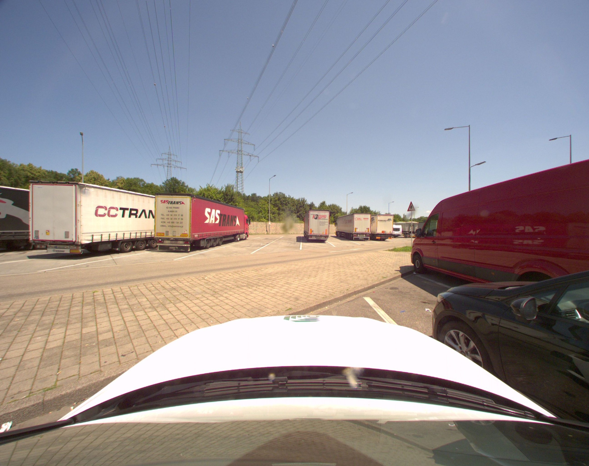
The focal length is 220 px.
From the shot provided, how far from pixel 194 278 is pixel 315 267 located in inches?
167

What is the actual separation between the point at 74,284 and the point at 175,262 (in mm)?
4868

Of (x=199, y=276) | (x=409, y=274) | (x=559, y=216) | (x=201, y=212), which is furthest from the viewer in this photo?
(x=201, y=212)

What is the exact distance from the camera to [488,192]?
4.85 meters

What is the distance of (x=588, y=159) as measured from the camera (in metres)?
3.09

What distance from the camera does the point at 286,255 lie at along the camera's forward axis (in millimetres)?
13806

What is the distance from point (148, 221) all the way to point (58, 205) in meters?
5.25

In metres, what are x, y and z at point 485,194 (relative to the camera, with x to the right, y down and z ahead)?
(4.19, -0.82, 4.94)

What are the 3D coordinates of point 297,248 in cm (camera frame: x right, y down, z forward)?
(-10, 148, 1971)

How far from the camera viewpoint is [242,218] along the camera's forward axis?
27.8 meters

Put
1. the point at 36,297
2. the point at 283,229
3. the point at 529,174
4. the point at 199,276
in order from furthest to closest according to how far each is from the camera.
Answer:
the point at 283,229 > the point at 199,276 > the point at 36,297 > the point at 529,174

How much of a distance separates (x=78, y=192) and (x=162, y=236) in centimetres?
486

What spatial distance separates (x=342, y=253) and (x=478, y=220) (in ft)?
33.0

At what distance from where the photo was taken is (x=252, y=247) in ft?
65.2

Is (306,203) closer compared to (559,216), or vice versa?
(559,216)

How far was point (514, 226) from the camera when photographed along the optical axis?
4139 mm

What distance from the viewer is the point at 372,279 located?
6.54 m

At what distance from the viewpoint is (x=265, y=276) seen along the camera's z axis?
6.75 meters

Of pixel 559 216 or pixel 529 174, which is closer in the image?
pixel 559 216

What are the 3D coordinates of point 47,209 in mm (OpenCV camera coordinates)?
(-13083, -1115, 11469)

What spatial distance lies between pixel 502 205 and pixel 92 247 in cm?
1802

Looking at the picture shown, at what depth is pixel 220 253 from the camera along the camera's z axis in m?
15.5

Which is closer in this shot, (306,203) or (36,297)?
(36,297)
